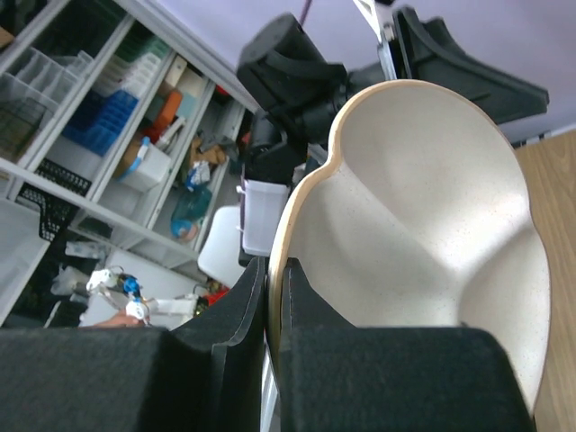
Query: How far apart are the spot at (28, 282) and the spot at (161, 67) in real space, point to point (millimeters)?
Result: 1501 millimeters
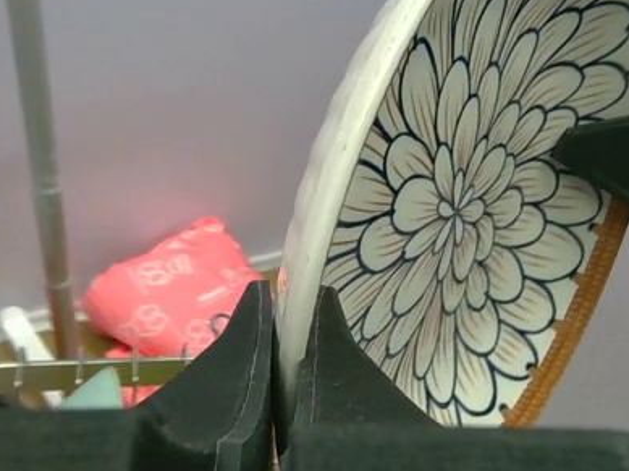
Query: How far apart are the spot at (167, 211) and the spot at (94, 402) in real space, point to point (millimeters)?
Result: 597 millimeters
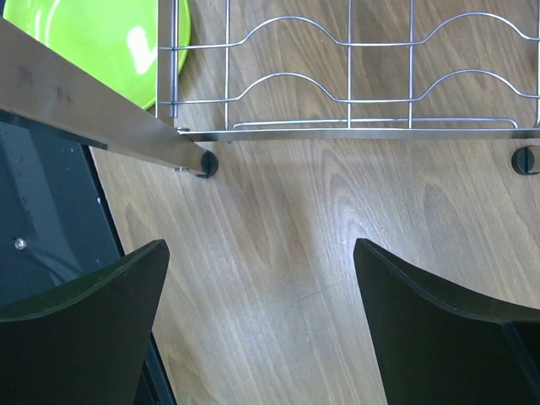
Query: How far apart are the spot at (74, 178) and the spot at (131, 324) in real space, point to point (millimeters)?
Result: 218 millimeters
